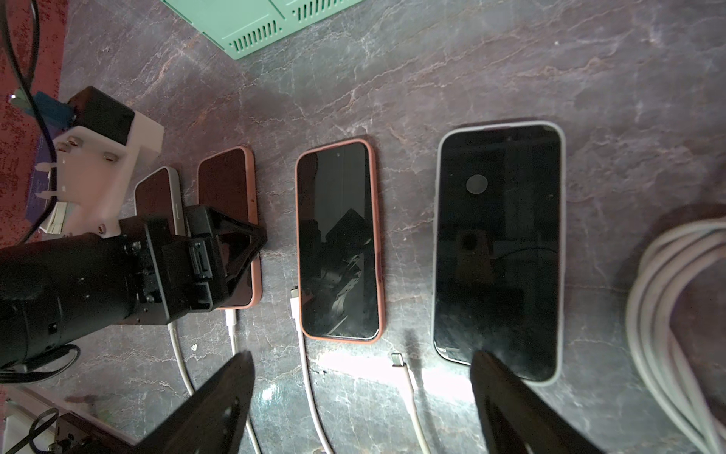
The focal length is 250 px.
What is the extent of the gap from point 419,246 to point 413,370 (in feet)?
0.276

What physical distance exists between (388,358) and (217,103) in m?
0.308

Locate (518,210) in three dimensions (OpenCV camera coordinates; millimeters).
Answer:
(101, -7, 160)

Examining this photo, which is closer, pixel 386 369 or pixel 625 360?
pixel 625 360

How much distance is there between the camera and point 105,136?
0.538 feet

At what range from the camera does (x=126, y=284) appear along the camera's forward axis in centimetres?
16.2

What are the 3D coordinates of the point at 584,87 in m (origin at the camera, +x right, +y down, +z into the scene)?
(0.143, -0.080, 0.161)

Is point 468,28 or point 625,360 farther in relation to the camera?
point 468,28

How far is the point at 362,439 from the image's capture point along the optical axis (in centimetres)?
19.7

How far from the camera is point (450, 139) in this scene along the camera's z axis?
7.08 inches

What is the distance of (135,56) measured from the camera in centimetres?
36.9

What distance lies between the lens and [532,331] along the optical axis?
0.500 ft

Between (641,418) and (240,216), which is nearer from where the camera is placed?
(641,418)

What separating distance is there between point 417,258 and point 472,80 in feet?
0.423

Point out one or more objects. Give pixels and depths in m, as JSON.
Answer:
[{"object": "loose plug", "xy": [397, 360], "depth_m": 0.172}, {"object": "white-cased phone", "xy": [499, 244], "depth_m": 0.163}, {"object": "grey worktop", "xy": [511, 59], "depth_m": 0.178}]

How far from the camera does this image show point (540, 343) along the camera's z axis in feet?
0.493

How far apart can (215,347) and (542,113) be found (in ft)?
1.120

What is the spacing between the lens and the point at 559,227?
0.151 meters
